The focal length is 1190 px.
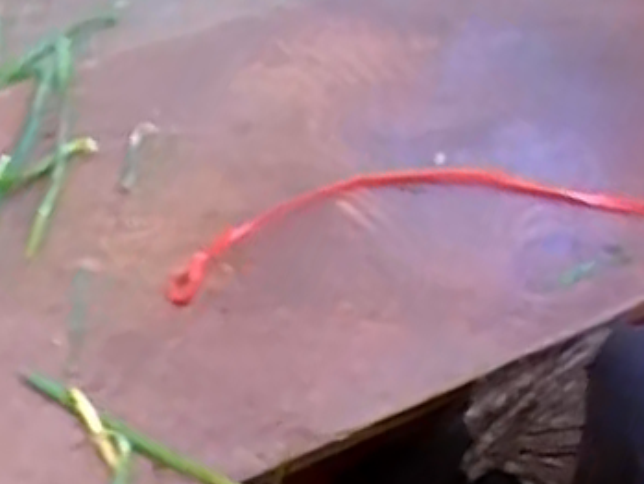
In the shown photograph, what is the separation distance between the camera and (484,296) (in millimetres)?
608

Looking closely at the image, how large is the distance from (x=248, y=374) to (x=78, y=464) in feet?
0.295

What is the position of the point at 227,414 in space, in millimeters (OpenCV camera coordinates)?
(-44, 82, 572)

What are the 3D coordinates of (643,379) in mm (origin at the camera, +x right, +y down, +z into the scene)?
(124, 53, 451)

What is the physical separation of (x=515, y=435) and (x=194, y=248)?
21.4 cm

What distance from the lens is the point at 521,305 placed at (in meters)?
0.603

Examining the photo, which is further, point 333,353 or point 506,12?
point 506,12

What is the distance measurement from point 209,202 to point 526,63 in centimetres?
20.9

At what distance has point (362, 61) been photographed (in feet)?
2.314

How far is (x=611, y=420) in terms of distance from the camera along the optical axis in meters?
0.449

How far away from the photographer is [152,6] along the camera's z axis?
110.7cm

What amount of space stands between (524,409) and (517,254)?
148 millimetres

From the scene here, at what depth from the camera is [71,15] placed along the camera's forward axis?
1.126 metres

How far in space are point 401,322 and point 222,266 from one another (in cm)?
9.8

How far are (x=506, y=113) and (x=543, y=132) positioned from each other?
0.080 feet

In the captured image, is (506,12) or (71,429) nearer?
(71,429)

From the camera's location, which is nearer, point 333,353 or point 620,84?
point 333,353

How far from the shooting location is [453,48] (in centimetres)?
72.1

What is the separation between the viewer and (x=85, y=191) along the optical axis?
65.1 cm

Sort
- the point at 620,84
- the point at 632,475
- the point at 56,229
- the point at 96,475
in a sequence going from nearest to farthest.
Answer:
1. the point at 632,475
2. the point at 96,475
3. the point at 56,229
4. the point at 620,84

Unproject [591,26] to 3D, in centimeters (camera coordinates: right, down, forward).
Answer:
(16.8, -13.5, 72.9)

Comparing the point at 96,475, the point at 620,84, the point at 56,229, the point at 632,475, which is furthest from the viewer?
the point at 620,84

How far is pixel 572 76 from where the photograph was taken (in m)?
0.711
